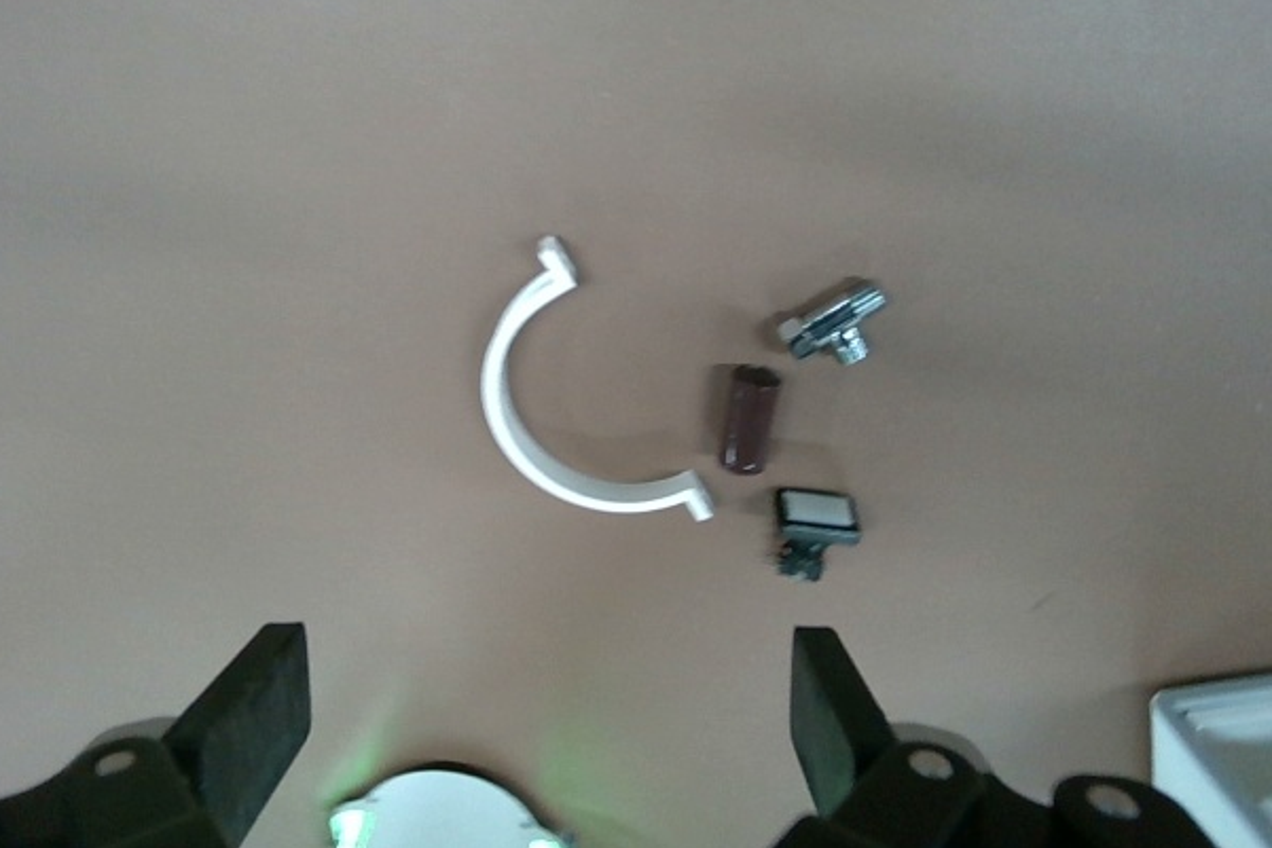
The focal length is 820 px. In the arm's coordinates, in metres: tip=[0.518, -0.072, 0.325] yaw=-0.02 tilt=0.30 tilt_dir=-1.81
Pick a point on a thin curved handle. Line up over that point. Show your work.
Thin curved handle: pixel (549, 474)
Spot straight below the gripper: (619, 255)
Gap right in the picture ~ -0.045 m
Gap up in the picture ~ -0.137 m
Picture right, in the arm's axes = (cos(yaw), sin(yaw)) = (cos(-0.02), sin(-0.02)) = (1.000, -0.020)
Picture up, in the arm's axes = (-sin(yaw), cos(yaw)) = (0.020, 1.000)
Move = gap right * picture right + gap up * picture up = -0.045 * (1.000, -0.020) + (-0.137) * (0.020, 1.000) = (-0.048, -0.136) m
New position = tip + move = (0.518, -0.072) + (-0.048, -0.136) = (0.470, -0.208) m
Distance to move = sqrt((-0.048)**2 + (-0.136)**2) = 0.144 m
Lined up to begin with (within 0.02 m)? 0.144 >= 0.02, so no
